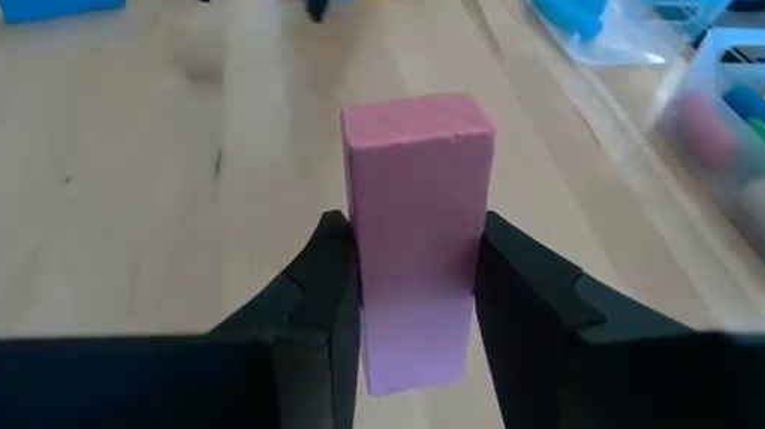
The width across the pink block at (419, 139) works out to 0.9 inches.
